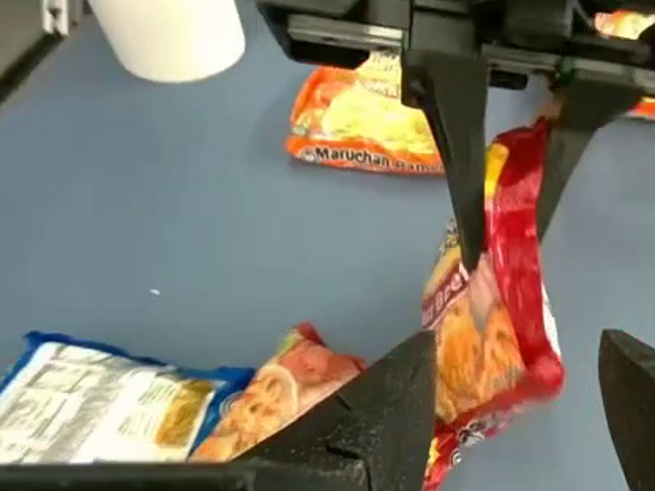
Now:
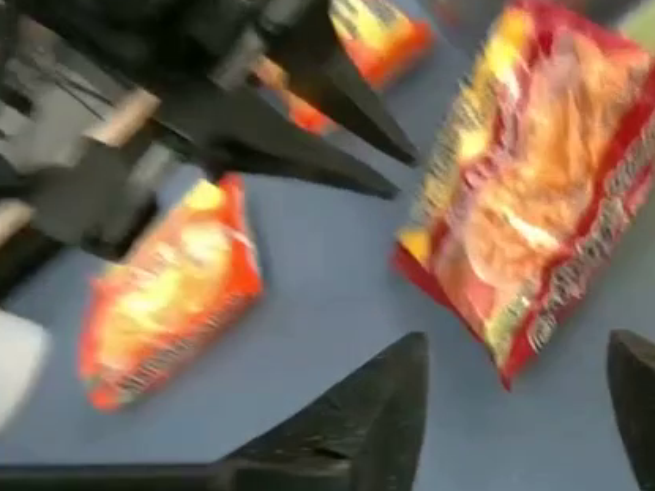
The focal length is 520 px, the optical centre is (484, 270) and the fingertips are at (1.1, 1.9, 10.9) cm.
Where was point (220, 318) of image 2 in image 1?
[421, 168]
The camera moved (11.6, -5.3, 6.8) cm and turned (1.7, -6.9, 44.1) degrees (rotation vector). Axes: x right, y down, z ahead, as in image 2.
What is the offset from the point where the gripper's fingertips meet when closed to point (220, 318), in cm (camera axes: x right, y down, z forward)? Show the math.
In image 1: (421, 168)
Lens distortion: small
With the camera's turn undone = (421, 168) rotated by (-1.7, 6.9, -44.1) degrees = (432, 232)
Parallax in x = 432 − 220 = 212 px
Pixels from centre = 432 − 484 = -52 px
Depth = (focal length × move right − pixels from centre × move ahead) ÷ parallax = (520 × 11.6 − (-52) × 6.8) ÷ 212 = (6032 − (-353.6)) ÷ 212 = 6385.6 ÷ 212 = 30.1 cm
Right of the camera ≈ -15.5 cm
Down from the camera ≈ 2.8 cm
From the fingertips = (right, down, depth) − fingertips = (-15.5, 2.8, 30.1) − (1.1, 1.9, 10.9) = (-16.6, 0.9, 19.2) cm
Between the fingers? no
